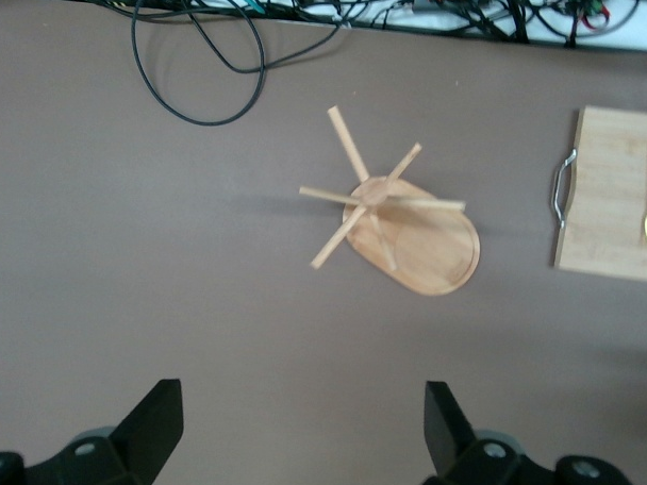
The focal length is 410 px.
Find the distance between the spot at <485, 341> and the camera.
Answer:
0.629 m
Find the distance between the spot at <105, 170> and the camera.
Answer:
0.677 m
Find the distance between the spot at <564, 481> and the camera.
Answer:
0.092 m
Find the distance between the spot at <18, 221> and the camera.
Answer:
0.691 m
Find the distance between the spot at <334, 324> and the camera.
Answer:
0.649 m
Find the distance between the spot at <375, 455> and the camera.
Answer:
0.647 m
